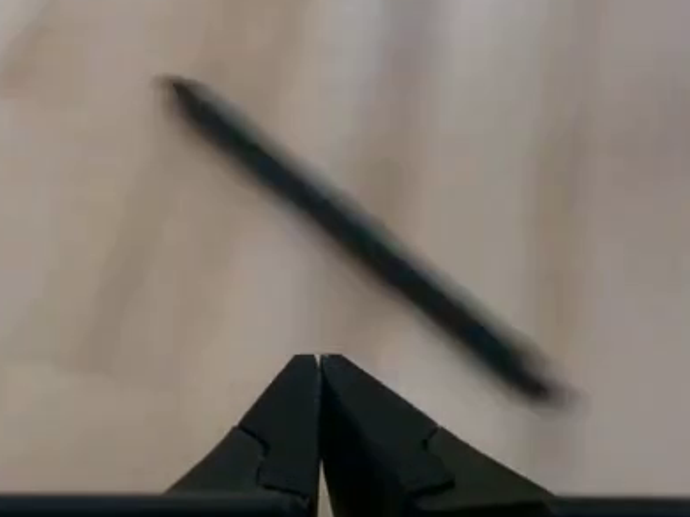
Query: please estimate depth for the surface at column 232, row 172
Reply in plain English.
Result: It's 17.2 cm away.
Query: Let me check the distance from the surface at column 680, row 202 to the surface at column 470, row 39. Reply in plain English.
Result: Around 8.6 cm.
Query: Which is closer to the camera if you compare the surface at column 470, row 39 and the surface at column 427, row 209? Reply in plain English.
Result: Pretty sure it's the surface at column 427, row 209.
Query: The surface at column 76, row 394 or the surface at column 680, row 202: which one is farther away from the camera? Reply in plain English.
Result: I think the surface at column 680, row 202.
Query: How far does the surface at column 689, row 159 sit from the surface at column 532, row 73? Reply in plain English.
Result: I get 5.7 cm.
